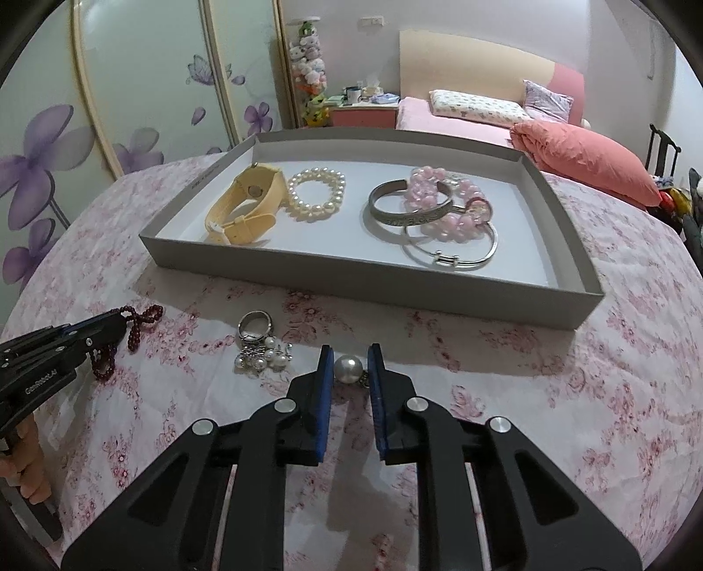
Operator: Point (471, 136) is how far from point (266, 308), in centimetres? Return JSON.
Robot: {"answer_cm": 136.7}
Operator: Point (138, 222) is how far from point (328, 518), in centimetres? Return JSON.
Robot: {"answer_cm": 35.3}
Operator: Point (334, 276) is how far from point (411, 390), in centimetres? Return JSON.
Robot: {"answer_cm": 7.6}
